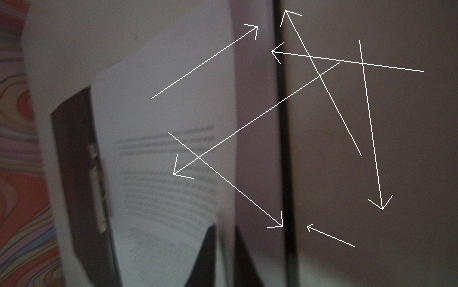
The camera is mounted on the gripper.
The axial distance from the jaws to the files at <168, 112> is 6.3cm.
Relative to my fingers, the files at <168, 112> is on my left.
